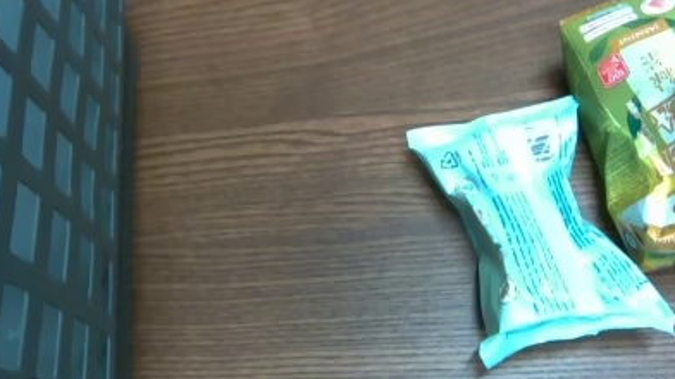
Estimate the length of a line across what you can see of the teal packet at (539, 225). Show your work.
True size ≈ 11.5 cm
Opposite edges: (501, 112), (577, 336)
Size in pixels = √((577 − 501)² + (336 − 112)²) = 237 px
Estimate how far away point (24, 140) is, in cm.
20.1
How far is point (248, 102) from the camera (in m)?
0.348
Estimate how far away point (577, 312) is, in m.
0.234
